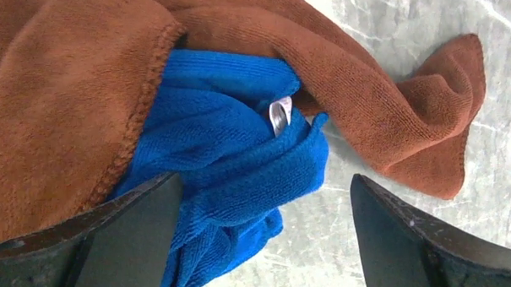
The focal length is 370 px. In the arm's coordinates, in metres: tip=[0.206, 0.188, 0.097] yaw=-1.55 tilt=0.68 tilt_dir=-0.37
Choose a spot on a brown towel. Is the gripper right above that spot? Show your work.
Brown towel: at (60, 10)
Where the gripper would land: (256, 169)
Error right in the image ≈ -0.075 m
Error up in the image ≈ 0.066 m
Image right, in the arm's axes = (cos(yaw), sin(yaw)) = (cos(-1.55), sin(-1.55)) = (0.021, -1.000)
Image up, in the arm's axes = (-sin(yaw), cos(yaw)) = (1.000, 0.021)
Move = error right × image right + error up × image up = -0.075 × (0.021, -1.000) + 0.066 × (1.000, 0.021) = (0.064, 0.076) m
Target = tip + move = (0.206, 0.188) + (0.064, 0.076) = (0.270, 0.264) m
Distance to move = √(0.064² + 0.076²) = 0.099 m
Lined up (within 0.02 m)? 0.099 ≥ 0.02, so no
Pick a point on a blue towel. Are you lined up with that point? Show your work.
Blue towel: at (247, 170)
Where the gripper would land: (256, 169)
Error right in the image ≈ -0.004 m
Error up in the image ≈ -0.002 m
Image right, in the arm's axes = (cos(yaw), sin(yaw)) = (cos(-1.55), sin(-1.55)) = (0.021, -1.000)
Image up, in the arm's axes = (-sin(yaw), cos(yaw)) = (1.000, 0.021)
Move = error right × image right + error up × image up = -0.004 × (0.021, -1.000) + (-0.002) × (1.000, 0.021) = (-0.002, 0.004) m
Target = tip + move = (0.206, 0.188) + (-0.002, 0.004) = (0.204, 0.192) m
Distance to move = √((-0.002)² + 0.004²) = 0.004 m
Lined up (within 0.02 m)? 0.004 < 0.02, so yes
